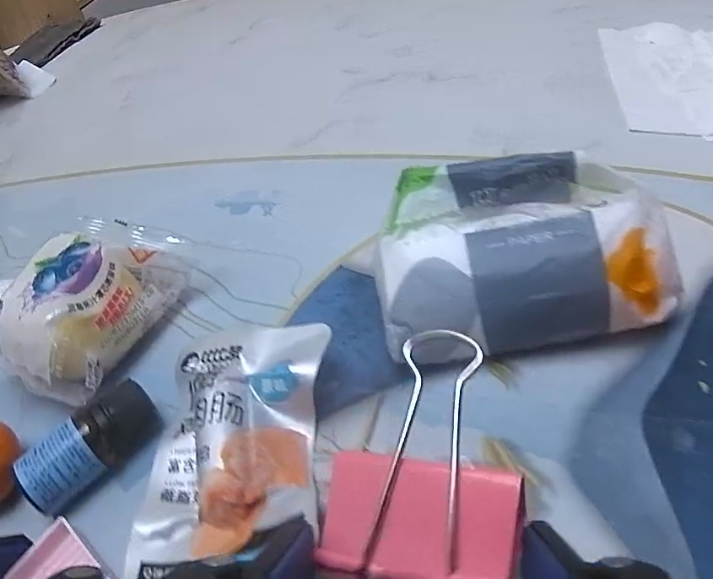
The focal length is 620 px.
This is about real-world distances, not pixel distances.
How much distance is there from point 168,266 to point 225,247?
0.135 feet

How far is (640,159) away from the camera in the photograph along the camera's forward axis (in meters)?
0.30

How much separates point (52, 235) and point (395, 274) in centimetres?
23.6

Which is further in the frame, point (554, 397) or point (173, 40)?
point (173, 40)

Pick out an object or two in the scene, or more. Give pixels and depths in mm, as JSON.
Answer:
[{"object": "pink binder clip", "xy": [423, 529], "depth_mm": 134}]

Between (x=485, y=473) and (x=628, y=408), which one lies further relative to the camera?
(x=628, y=408)

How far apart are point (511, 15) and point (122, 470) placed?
1.339 ft

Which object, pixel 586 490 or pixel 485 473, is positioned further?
pixel 586 490

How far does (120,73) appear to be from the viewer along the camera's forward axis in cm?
50.5

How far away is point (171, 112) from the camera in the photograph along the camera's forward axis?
0.42 metres

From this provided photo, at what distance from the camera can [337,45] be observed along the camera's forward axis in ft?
1.45

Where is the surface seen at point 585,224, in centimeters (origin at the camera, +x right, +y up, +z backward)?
(7.7, 2.4, -20.4)

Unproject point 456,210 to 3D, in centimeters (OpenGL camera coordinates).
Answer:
(3.5, 2.8, -22.1)

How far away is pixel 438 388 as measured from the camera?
224 mm

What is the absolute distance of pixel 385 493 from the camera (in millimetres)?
140

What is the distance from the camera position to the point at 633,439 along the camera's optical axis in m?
0.20

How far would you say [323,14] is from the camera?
49.3 cm

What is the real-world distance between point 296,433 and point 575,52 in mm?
318
